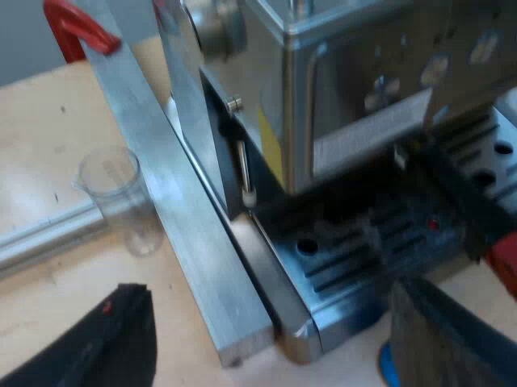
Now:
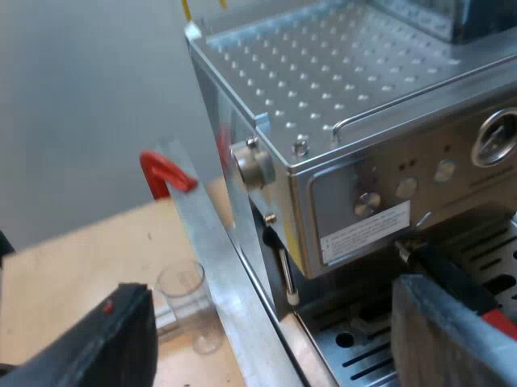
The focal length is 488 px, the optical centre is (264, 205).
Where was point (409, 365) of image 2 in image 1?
on the gripper
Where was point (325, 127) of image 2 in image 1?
out of view
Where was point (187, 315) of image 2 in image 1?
[117, 212]
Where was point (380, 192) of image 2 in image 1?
[400, 76]
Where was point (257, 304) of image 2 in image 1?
[204, 202]
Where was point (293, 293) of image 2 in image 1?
[250, 191]
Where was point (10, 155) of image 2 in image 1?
out of view
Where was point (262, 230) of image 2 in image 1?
[218, 116]
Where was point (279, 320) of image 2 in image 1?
[232, 222]
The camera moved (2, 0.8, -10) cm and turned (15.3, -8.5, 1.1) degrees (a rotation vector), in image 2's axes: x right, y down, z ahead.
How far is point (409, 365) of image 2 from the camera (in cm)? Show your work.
In image 1: it moves with the camera, so can't triangulate
Estimated depth ≈ 11.0 cm
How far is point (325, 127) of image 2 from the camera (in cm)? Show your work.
In image 1: out of view, so can't triangulate
Estimated depth ≈ 31.3 cm
